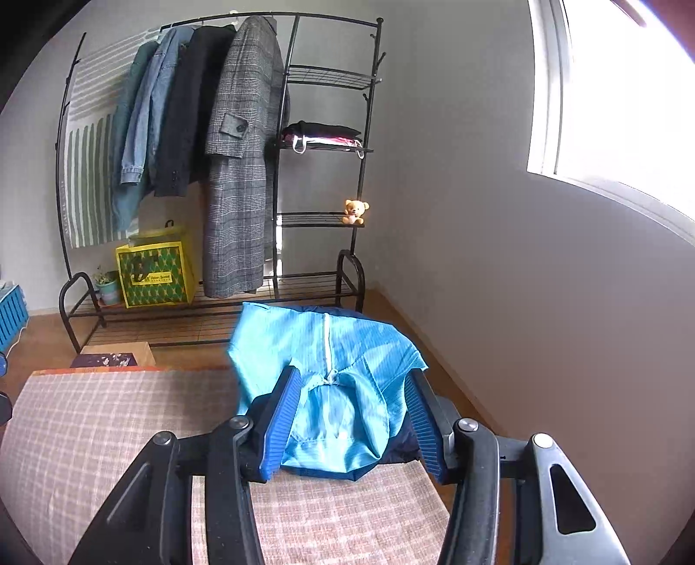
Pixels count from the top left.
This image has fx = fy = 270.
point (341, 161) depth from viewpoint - 1.35 m
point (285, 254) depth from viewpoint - 1.52 m
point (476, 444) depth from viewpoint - 0.07 m
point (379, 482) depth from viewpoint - 0.41 m
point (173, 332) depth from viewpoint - 1.14 m
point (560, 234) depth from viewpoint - 0.60 m
